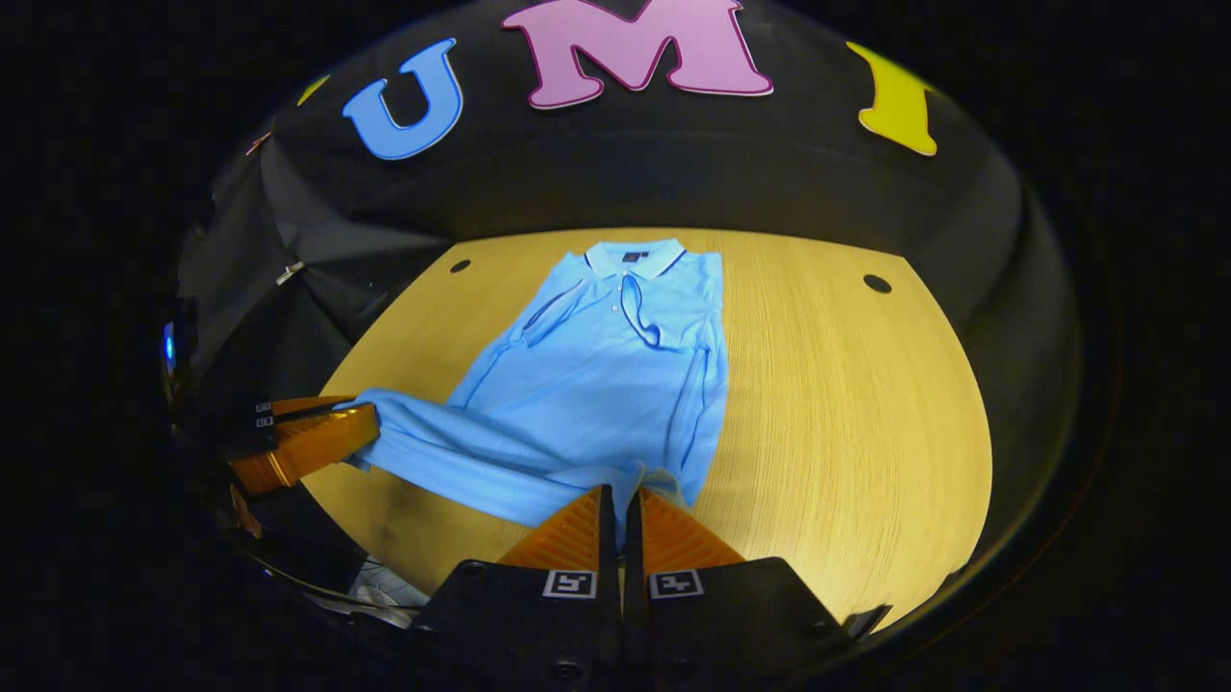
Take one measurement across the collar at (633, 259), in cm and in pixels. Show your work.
Real span ≈ 16.0 cm
Endpoints: (588, 262), (678, 258)
Span in the image = √((678 - 588)² + (262 - 258)²) = 90 px
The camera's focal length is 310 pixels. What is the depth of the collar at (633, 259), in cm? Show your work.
Distance = focal length · real span / span in the image = 310 · 16.0 / 90 = 55.1 cm
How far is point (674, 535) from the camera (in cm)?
9.6
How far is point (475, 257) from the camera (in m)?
0.66
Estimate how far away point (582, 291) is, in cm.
46.4
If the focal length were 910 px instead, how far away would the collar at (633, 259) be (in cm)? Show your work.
Distance = focal length · real span / span in the image = 910 · 16.0 / 90 = 161.8 cm
